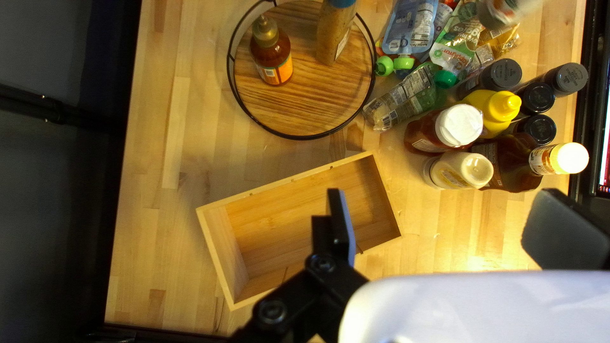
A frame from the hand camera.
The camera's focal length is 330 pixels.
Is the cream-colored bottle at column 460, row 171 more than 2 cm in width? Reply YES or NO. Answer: YES.
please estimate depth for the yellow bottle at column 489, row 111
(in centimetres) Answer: 43.8
